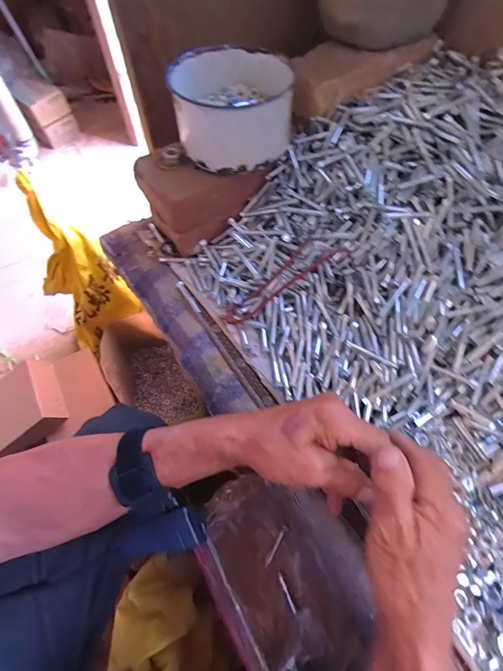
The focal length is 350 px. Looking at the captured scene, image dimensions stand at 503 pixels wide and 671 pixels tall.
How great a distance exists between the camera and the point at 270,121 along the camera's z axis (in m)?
0.385

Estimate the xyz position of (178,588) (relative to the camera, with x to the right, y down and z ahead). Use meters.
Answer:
(-0.123, 0.428, 0.592)

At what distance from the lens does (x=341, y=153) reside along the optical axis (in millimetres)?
430

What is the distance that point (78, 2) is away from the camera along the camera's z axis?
3.542 ft

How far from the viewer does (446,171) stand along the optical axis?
405 millimetres

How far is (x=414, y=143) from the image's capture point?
0.418m

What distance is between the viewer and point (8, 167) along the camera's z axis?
1262 millimetres

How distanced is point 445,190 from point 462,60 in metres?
0.227

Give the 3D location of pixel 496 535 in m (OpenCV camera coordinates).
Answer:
(0.219, 0.178, 0.312)

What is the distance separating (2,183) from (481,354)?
153.0 centimetres

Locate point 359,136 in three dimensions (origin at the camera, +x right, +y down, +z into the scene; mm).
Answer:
(139, -256, 450)

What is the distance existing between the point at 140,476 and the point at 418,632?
0.210m

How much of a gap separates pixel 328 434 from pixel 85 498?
0.198 metres

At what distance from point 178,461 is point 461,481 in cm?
27.2

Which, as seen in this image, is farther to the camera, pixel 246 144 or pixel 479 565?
pixel 246 144

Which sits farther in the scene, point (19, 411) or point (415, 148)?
point (19, 411)

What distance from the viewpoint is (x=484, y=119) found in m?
0.404

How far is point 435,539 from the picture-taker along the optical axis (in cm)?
22.7

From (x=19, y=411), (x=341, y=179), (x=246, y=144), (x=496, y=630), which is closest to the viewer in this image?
(x=496, y=630)

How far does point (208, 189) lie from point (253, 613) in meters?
0.547

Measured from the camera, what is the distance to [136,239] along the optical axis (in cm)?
51.6

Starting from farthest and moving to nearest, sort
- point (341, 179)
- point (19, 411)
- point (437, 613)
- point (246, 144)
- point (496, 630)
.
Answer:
1. point (19, 411)
2. point (341, 179)
3. point (246, 144)
4. point (496, 630)
5. point (437, 613)

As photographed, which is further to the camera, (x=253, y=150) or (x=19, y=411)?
(x=19, y=411)
